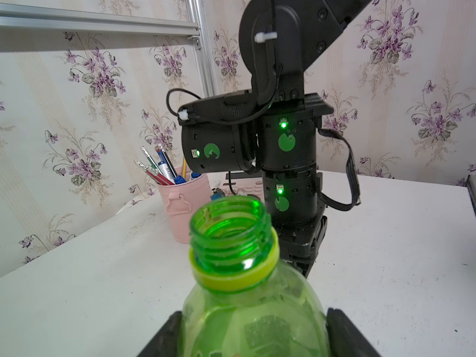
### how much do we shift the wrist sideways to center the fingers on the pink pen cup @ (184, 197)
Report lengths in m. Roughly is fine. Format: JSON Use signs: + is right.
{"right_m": -0.13}

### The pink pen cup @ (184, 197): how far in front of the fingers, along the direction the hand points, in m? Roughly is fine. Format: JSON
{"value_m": 0.27}

